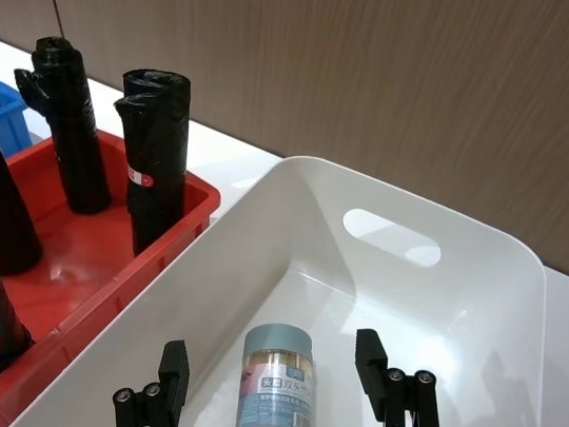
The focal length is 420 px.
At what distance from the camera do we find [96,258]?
36.8 centimetres

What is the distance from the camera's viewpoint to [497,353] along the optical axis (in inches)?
10.65

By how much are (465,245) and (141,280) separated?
23.6 cm

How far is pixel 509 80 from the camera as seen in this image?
1.163 feet

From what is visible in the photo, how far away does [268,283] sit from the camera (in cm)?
36.9

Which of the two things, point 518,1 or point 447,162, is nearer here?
point 518,1

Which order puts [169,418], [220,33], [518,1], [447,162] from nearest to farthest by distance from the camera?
[169,418] → [518,1] → [447,162] → [220,33]

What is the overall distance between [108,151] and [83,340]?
0.19 metres

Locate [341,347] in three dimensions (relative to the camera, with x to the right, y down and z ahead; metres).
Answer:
(0.046, 0.109, 0.339)

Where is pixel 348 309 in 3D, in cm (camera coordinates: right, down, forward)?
(5.5, 8.4, 36.5)

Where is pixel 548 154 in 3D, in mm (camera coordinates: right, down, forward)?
(230, -52, 373)

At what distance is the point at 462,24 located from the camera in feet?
1.14

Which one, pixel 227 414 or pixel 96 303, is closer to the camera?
pixel 96 303

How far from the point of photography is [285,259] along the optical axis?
0.38 meters

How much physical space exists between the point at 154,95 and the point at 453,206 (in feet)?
1.07

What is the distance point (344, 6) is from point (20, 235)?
34.6 centimetres

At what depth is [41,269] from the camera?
352 mm

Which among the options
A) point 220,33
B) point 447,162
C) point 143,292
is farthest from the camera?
point 220,33

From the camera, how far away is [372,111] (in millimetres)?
430

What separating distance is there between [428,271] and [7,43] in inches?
28.66

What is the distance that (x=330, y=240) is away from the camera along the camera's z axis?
1.184 feet

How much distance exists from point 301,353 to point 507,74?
0.28m

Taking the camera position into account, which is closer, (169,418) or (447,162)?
(169,418)
